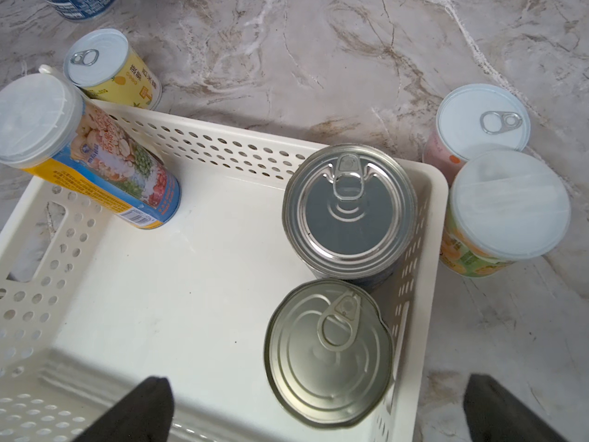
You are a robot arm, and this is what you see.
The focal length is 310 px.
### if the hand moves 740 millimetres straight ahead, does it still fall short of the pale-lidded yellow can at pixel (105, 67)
nope

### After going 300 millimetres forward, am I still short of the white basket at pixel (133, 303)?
nope

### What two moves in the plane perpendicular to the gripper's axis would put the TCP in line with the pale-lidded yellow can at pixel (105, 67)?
232 millimetres left / 69 millimetres up

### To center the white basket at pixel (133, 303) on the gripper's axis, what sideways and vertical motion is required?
186 millimetres left / 123 millimetres down

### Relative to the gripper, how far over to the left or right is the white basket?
186 millimetres left

